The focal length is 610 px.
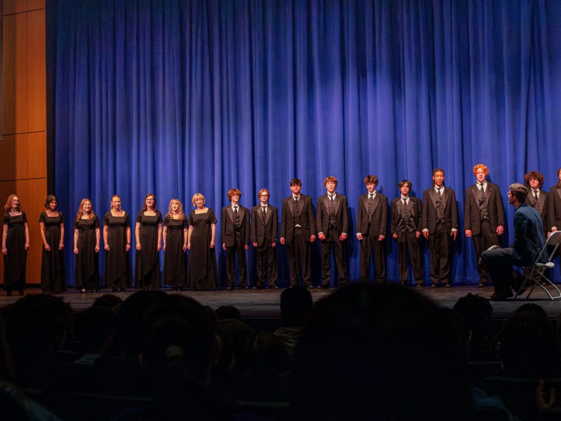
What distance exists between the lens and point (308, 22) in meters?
11.0

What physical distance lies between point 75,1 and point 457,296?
30.4ft

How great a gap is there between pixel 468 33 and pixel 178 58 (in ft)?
17.2

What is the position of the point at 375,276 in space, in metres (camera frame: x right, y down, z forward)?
(1.57, 1.09, 10.17)

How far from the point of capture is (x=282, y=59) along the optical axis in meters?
11.1

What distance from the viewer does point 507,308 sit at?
535 centimetres

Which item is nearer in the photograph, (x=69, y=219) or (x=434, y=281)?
(x=434, y=281)

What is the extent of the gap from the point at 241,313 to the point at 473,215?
575 cm

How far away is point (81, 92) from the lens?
11957 millimetres

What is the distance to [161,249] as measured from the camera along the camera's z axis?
1076 cm

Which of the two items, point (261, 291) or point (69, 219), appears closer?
point (261, 291)

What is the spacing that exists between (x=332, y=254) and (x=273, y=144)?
2240mm

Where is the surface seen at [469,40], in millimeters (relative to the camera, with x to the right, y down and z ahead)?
(3149, -2821, 10240)

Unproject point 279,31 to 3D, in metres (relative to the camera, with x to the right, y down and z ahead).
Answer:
(-0.02, -3.23, 11.10)

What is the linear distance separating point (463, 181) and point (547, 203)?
140cm

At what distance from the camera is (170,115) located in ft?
38.0

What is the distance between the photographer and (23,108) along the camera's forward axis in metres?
12.2

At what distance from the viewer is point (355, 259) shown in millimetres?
10449

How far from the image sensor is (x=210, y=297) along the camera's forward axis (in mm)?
8429

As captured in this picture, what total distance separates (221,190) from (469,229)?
14.5ft

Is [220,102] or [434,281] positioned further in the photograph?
[220,102]
